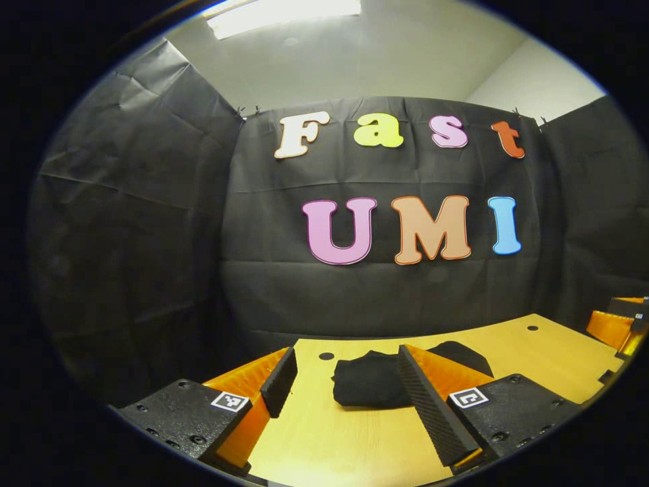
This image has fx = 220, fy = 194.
the point at (275, 283) depth estimate - 90.0 cm
the point at (324, 230) depth estimate - 88.1 cm
the point at (428, 118) depth estimate - 77.9 cm
the point at (410, 182) depth estimate - 79.2 cm
the point at (379, 251) depth estimate - 80.8 cm
the point at (204, 181) depth estimate - 78.8 cm
